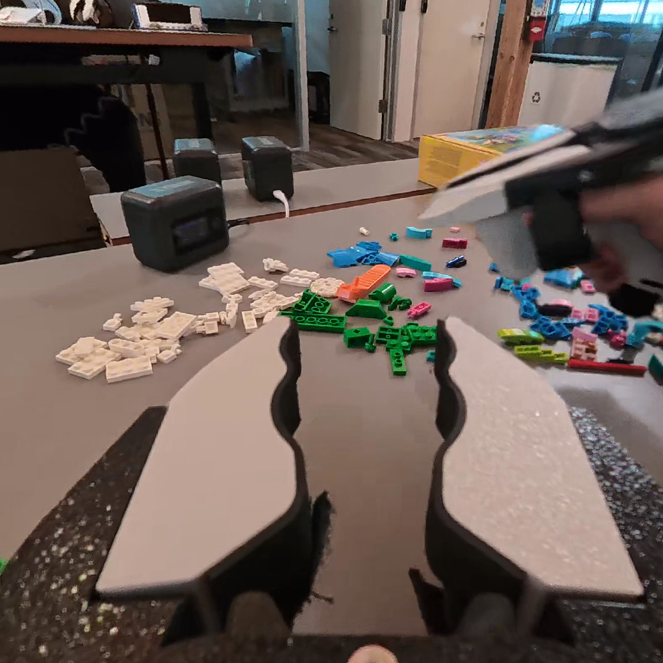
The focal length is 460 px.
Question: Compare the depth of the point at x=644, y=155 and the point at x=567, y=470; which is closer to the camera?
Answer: point at x=567, y=470

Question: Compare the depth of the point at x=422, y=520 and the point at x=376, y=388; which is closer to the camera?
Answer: point at x=422, y=520

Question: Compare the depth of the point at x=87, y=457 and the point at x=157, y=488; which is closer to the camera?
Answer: point at x=157, y=488

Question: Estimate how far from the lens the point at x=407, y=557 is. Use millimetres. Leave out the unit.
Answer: 176

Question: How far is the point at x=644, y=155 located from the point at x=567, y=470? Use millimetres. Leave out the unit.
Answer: 187

